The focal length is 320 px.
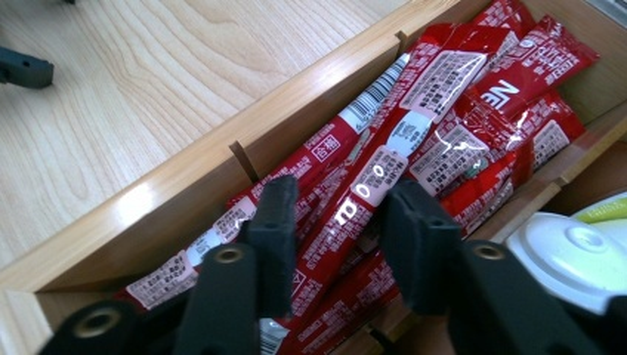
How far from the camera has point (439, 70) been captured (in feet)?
0.33

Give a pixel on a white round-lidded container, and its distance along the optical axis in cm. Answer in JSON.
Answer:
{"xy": [570, 250], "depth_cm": 8.9}

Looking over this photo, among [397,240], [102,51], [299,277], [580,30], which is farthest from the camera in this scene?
[102,51]

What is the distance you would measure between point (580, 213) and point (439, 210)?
0.278 ft

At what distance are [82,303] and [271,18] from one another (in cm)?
18.8

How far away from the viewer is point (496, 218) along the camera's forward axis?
4.16 inches

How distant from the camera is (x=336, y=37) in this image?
0.673ft

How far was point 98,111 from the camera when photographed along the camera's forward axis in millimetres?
191

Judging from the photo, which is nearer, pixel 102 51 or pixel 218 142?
pixel 218 142

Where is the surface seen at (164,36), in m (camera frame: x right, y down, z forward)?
(-0.097, -0.092, 0.209)

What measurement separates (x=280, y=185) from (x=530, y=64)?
10.9 centimetres

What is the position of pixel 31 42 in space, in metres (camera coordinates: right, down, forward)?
(-0.185, -0.089, 0.210)

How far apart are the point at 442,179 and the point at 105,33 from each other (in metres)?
0.23

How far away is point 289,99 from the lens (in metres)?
0.10

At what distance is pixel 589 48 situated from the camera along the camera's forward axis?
126mm

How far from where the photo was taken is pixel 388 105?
10.3cm

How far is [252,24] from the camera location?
0.21 meters

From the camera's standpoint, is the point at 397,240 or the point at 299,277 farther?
the point at 299,277
